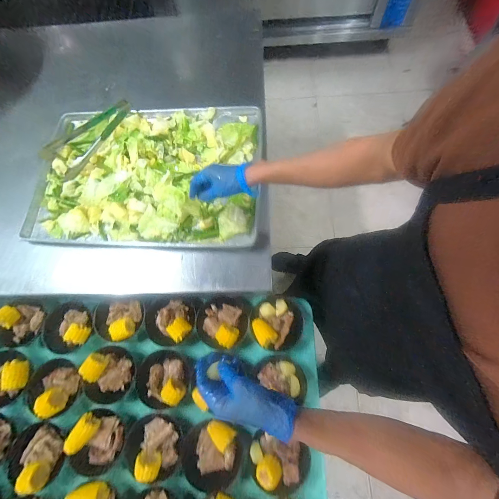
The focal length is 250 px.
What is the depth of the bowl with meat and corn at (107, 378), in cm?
65.2
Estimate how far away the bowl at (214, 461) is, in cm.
59.5
